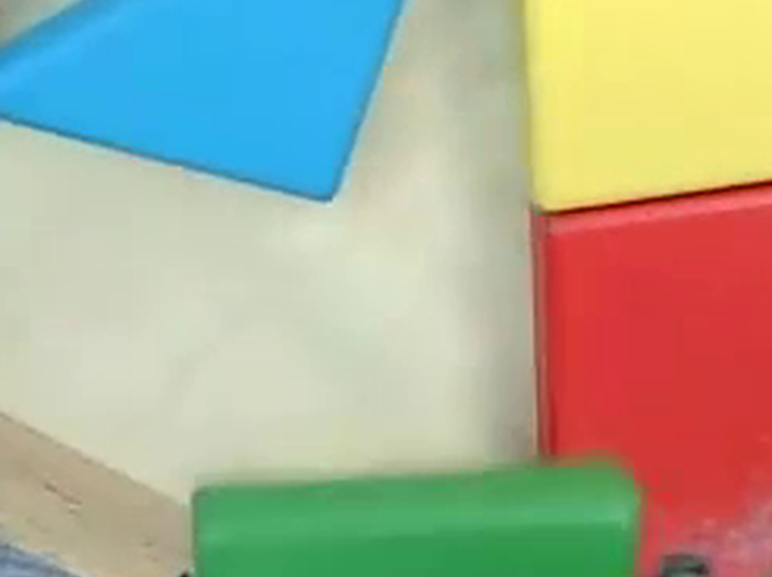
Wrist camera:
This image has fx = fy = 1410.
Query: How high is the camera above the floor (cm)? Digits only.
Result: 12.2
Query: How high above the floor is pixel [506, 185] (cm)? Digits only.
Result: 0.0
